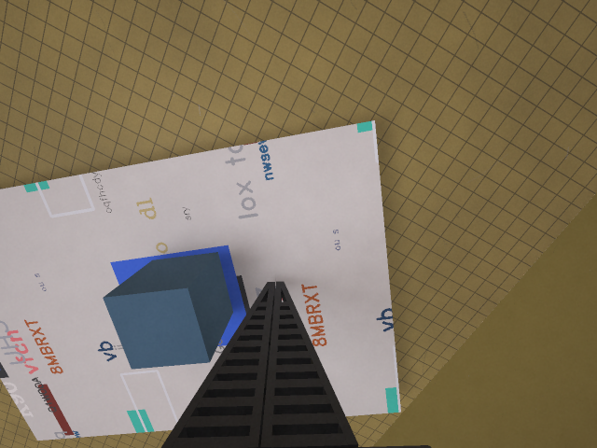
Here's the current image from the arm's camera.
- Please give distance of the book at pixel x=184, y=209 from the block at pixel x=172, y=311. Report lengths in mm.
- Around 48 mm
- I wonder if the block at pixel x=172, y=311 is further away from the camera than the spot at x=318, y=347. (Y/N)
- N
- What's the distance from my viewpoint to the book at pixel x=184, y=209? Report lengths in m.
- Around 0.133 m
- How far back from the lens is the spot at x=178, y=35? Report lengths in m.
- Around 0.125 m
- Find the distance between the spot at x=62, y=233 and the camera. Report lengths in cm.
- Around 14.1 cm
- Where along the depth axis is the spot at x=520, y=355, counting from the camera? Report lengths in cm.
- Around 95.4 cm
